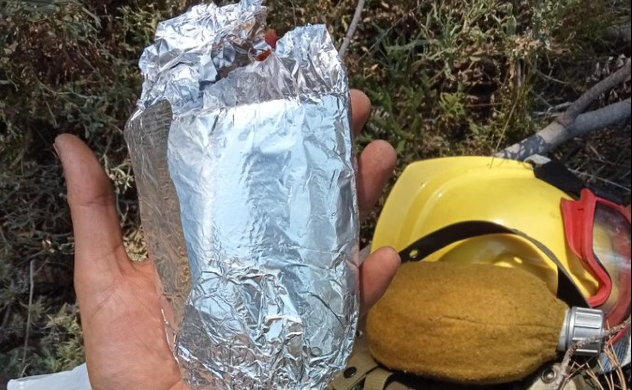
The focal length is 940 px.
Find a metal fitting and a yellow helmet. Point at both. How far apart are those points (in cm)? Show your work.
Metal fitting: at (582, 330), depth ~ 82.6 cm
Yellow helmet: at (486, 204), depth ~ 93.2 cm
Offset across the image ~ 12.8 cm
Depth offset = 93.2 - 82.6 = 10.6 cm
Total distance = sqrt(offset across the image**2 + depth offset**2) = sqrt(12.8**2 + 10.6**2) = 16.6 cm
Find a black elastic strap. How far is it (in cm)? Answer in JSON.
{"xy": [484, 230], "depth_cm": 88.0}
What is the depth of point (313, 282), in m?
0.67
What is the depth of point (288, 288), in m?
0.67
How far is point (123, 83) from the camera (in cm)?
84.8
